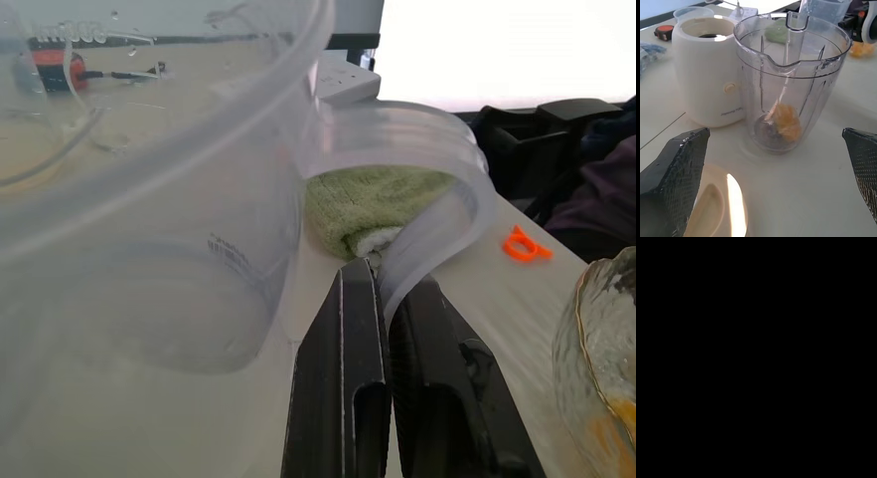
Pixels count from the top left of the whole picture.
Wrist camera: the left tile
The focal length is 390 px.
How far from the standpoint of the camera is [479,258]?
30.8 cm

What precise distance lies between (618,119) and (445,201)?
105.0 centimetres

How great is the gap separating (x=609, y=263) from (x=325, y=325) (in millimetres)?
198

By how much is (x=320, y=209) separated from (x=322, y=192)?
2.1cm

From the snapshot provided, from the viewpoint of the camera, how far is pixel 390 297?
73mm

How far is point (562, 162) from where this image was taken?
87.2 cm

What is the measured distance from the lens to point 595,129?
874 mm

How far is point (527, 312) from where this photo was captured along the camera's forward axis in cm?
26.2

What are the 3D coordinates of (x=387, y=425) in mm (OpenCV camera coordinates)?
(12, 29, 61)

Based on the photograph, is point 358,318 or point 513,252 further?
point 513,252

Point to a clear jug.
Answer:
(149, 199)

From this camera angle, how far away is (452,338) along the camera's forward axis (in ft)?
0.212

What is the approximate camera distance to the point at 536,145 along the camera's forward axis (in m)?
0.825

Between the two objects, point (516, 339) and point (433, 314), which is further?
point (516, 339)

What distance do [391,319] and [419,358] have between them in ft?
0.039

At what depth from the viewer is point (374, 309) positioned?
2.73 inches

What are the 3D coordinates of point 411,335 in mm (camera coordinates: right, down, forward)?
(16, 16, 65)
